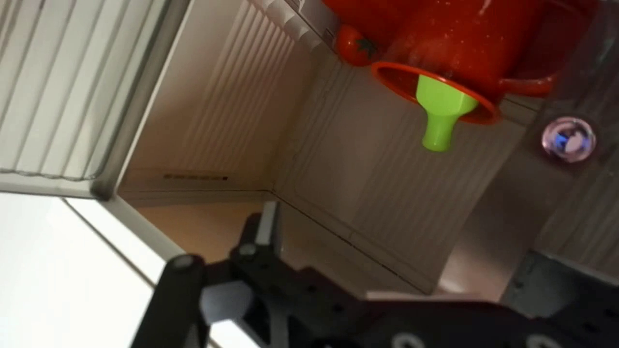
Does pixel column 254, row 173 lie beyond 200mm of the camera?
Yes
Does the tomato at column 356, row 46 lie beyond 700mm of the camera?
No
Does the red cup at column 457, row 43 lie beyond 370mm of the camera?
No
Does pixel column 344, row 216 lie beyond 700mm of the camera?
No
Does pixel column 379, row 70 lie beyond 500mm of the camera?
No
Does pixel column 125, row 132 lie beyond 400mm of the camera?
No
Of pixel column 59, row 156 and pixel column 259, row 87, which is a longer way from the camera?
Pixel column 259, row 87
